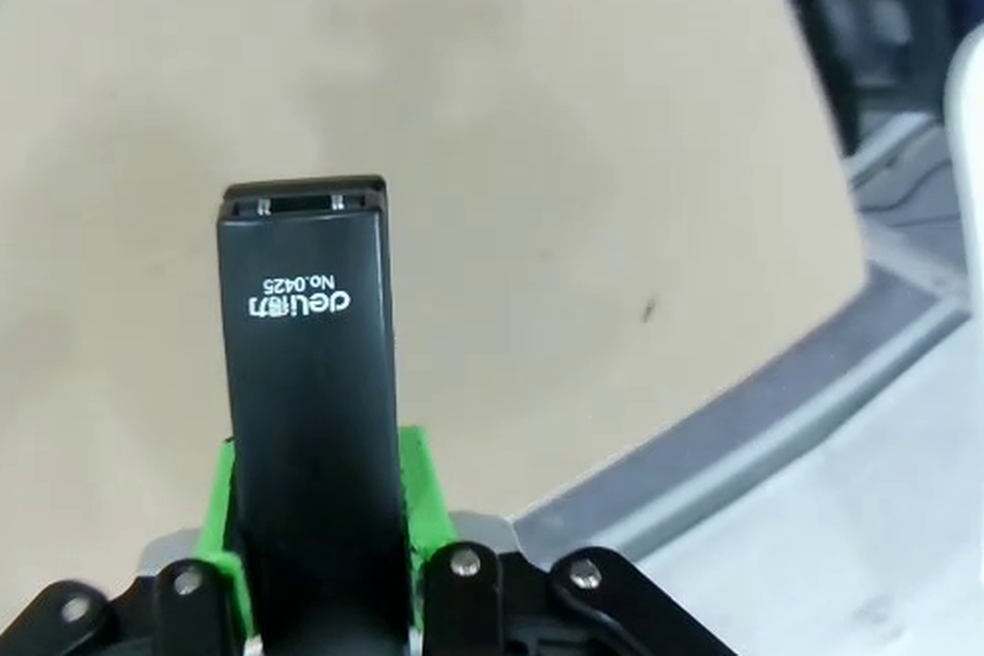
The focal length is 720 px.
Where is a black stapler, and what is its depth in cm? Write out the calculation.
Position in the image: (311, 391)
Opposite edges: (236, 466), (399, 455)
Span in pixels = √((399 − 236)² + (466 − 455)²) = 163 px
Actual span ≈ 2.7 cm
Distance from the camera = focal length × actual span ÷ span in pixels = 720 × 2.7 ÷ 163 = 11.9 cm
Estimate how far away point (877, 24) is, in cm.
121.6
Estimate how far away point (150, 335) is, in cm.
33.3
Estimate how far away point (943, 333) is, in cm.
146.6
